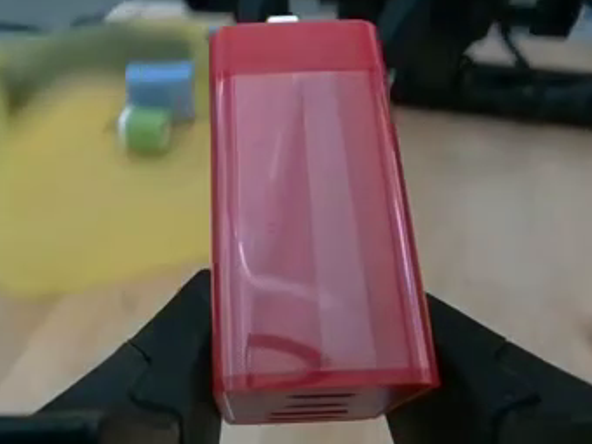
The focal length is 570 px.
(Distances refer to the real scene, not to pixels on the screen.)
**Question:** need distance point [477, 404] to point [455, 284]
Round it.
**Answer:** 0.30m

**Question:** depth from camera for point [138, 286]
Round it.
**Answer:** 0.34m

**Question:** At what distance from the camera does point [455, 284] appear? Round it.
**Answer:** 0.35m

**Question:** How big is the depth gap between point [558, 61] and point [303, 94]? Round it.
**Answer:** 0.46m

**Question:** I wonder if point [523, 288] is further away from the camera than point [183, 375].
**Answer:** Yes

